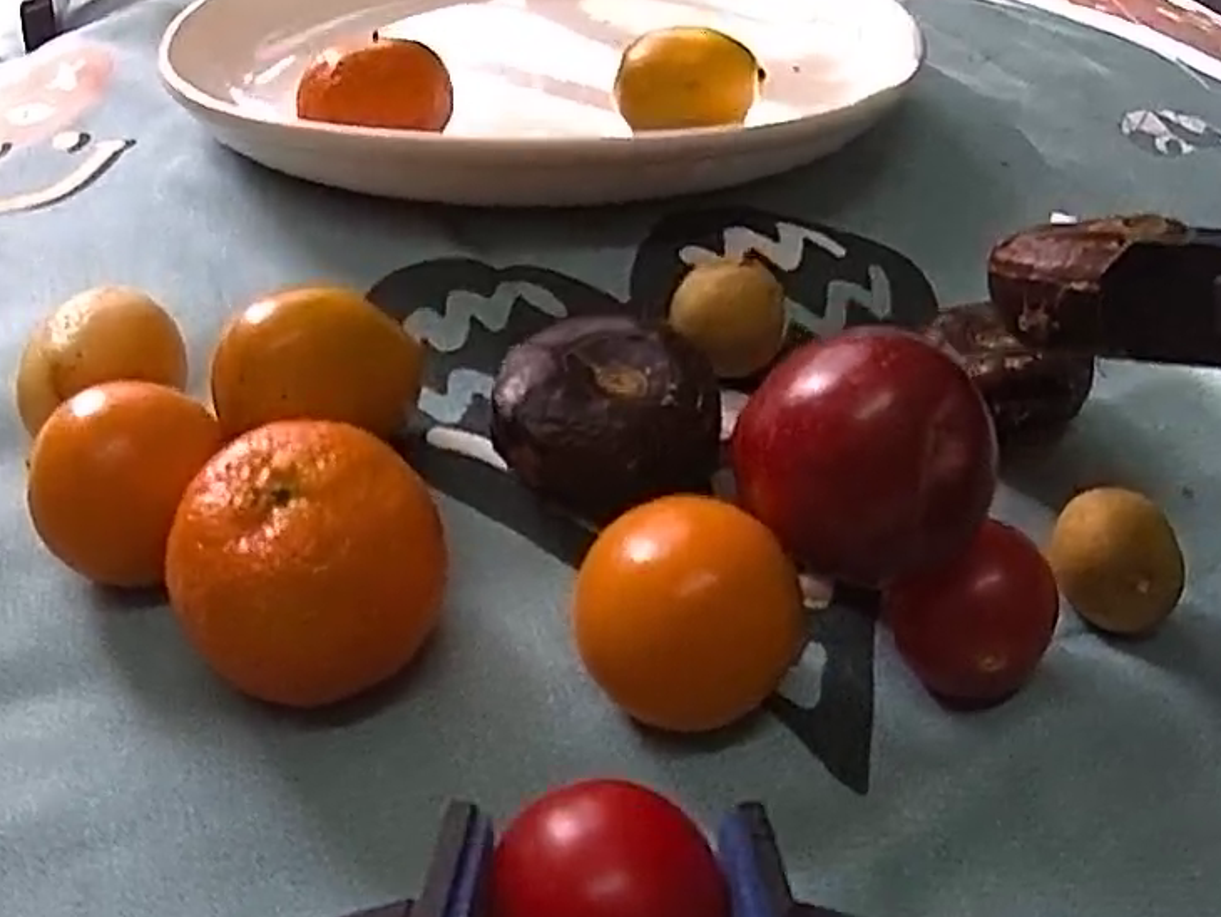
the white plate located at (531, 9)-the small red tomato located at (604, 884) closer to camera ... small red tomato
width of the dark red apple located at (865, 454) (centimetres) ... 3.7
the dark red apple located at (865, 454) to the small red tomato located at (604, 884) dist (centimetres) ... 7.0
